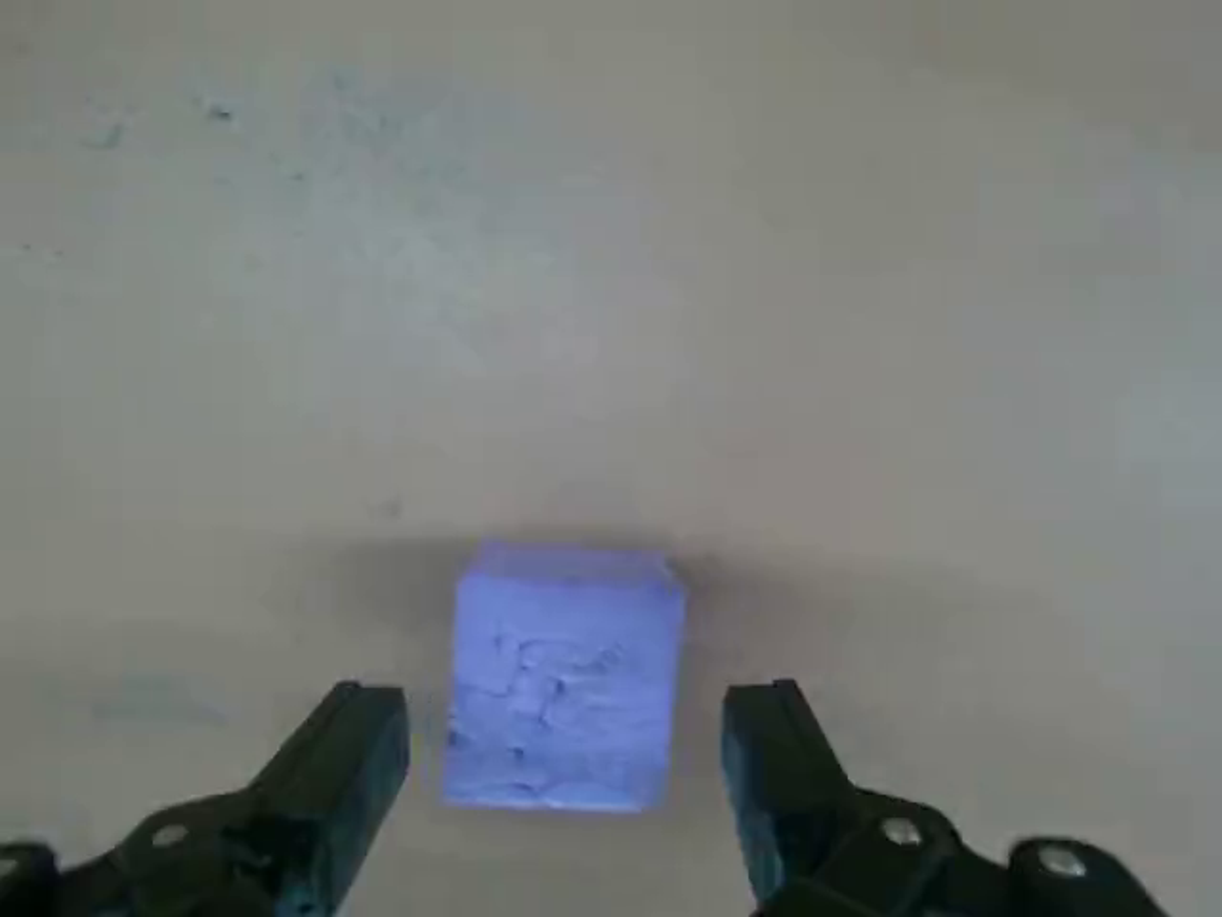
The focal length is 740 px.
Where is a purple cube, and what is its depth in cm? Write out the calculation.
Location: (566, 631)
Edge pixels: (455, 672), (674, 686)
Span in the image = sqrt((674 - 455)**2 + (686 - 672)**2) = 219 px
Actual span ~ 5.4 cm
Depth = focal length * actual span / span in the image = 740 * 5.4 / 219 = 18.2 cm
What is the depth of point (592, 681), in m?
0.180
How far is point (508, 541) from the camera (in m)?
0.243
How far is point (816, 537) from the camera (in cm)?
24.8
